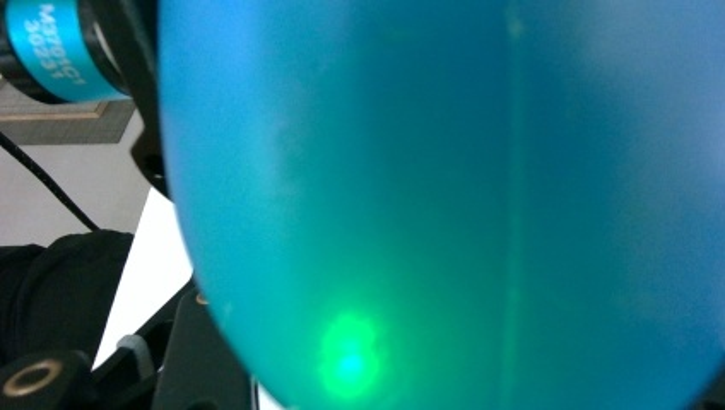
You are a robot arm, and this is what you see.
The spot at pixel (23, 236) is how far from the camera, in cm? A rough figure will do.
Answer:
Approximately 106 cm.
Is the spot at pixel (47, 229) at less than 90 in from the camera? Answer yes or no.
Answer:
yes
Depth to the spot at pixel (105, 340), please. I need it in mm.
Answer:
Maybe 210 mm.
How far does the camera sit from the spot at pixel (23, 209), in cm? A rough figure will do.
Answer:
111 cm, roughly.
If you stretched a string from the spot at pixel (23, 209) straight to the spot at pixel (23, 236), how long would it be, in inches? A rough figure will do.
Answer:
Just about 4 in.
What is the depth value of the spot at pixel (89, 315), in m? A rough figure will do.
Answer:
Approximately 0.35 m.
